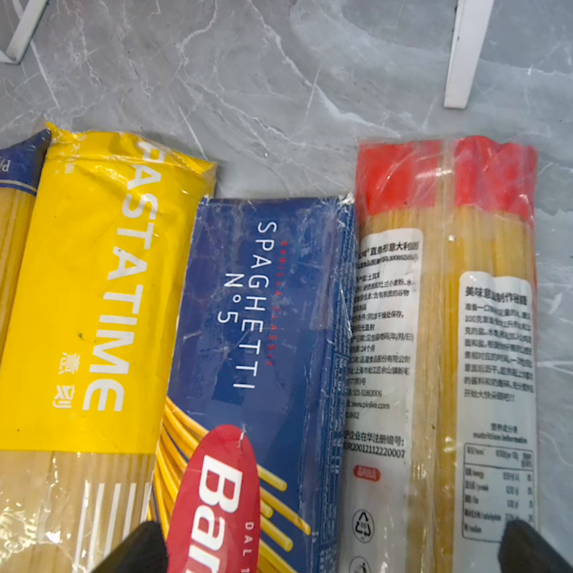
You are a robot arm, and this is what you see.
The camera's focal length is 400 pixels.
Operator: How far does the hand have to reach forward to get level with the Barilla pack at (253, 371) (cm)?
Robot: 6.5 centimetres
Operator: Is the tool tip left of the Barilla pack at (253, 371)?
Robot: no
